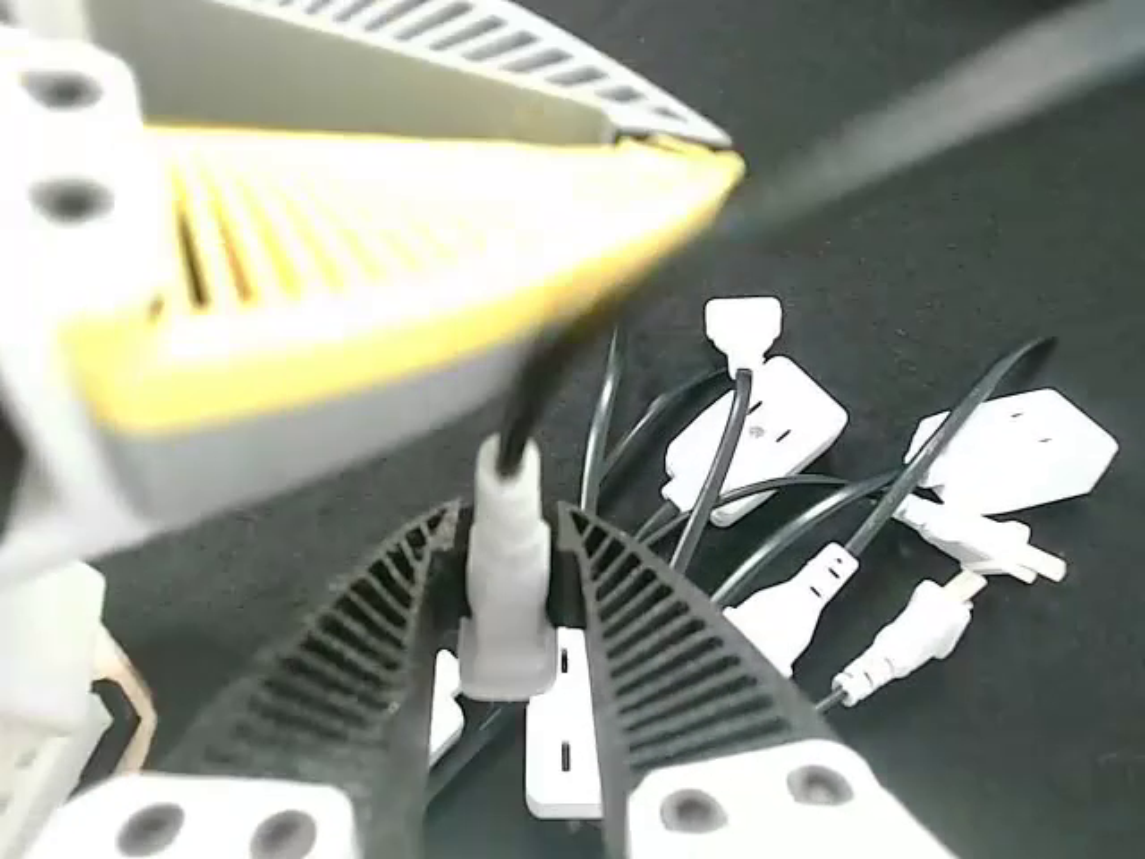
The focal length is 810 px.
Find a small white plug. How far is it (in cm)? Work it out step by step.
Position in the image: (507, 645)
Edge pixels: (467, 569), (550, 569)
Span in the image = 550 - 467 = 83 px
Actual span ≈ 1.2 cm
Depth = focal length · actual span / span in the image = 810 · 1.2 / 83 = 11.7 cm
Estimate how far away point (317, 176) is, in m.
0.069
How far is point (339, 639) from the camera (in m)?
0.097
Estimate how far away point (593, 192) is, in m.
0.079
